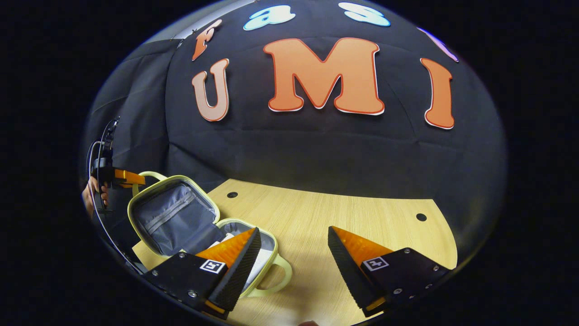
what is distance of the table near (339, 213) to the camera Answer: 48.6 centimeters
